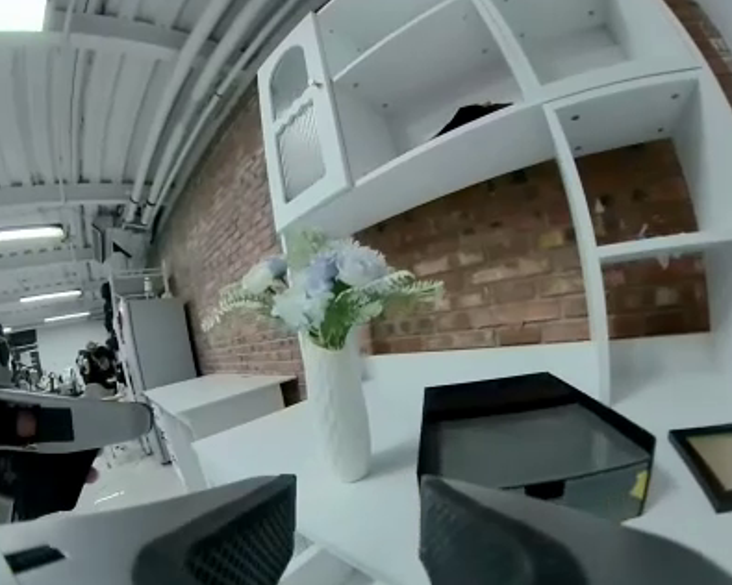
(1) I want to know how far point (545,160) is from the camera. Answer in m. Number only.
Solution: 0.572
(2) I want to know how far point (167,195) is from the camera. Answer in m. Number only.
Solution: 2.526
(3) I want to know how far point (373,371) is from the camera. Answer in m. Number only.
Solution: 0.892
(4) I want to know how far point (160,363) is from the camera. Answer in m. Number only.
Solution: 2.036
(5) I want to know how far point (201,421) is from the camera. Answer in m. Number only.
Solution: 0.934
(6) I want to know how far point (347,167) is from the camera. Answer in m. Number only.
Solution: 0.626
